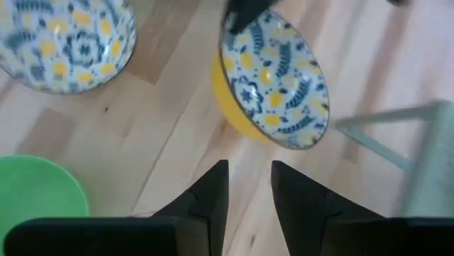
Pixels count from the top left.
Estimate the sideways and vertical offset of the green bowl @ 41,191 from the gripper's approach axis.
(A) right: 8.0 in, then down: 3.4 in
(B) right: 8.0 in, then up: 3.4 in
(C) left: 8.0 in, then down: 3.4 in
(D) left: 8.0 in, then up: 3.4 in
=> C
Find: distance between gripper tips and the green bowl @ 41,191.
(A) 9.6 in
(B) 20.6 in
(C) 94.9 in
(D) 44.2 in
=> A
